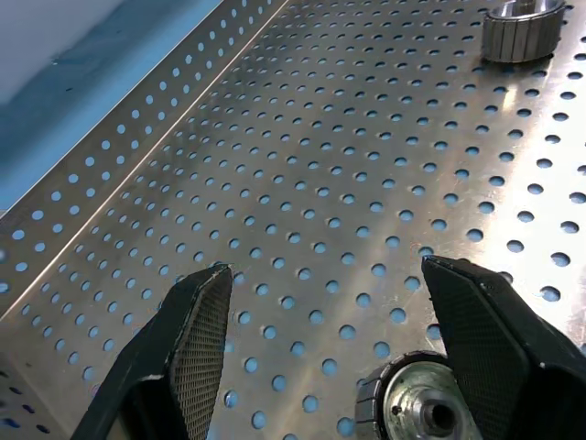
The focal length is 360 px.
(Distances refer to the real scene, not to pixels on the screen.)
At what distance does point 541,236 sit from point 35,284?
0.291 metres

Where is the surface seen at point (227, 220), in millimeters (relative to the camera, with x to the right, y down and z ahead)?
(-39, -2, 215)

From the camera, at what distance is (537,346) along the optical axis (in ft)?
0.202

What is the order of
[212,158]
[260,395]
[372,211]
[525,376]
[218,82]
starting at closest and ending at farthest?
1. [525,376]
2. [260,395]
3. [372,211]
4. [212,158]
5. [218,82]

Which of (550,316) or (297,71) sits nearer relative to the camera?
(550,316)

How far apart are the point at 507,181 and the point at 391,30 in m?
0.163

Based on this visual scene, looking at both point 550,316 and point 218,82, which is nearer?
point 550,316

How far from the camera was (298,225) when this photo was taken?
0.196 metres

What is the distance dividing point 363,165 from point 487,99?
0.081 metres

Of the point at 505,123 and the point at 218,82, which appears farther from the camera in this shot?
the point at 218,82

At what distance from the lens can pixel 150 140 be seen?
0.279 meters

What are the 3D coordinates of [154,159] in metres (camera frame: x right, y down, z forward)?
(-0.106, -0.049, 0.275)

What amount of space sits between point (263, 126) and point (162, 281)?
126mm

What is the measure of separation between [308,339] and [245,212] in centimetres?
8.8

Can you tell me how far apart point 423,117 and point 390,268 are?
0.101 metres

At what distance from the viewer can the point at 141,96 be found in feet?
0.865

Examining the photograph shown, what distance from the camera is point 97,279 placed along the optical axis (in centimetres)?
22.1

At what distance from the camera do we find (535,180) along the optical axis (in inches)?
6.54

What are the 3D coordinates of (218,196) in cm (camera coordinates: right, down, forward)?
(-4.8, -1.8, 23.0)

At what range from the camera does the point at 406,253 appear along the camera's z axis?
16.6 cm

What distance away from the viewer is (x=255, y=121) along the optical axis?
0.261 m

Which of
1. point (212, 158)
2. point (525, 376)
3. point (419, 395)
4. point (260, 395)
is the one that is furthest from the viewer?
point (212, 158)

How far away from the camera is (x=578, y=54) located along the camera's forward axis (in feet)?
0.655
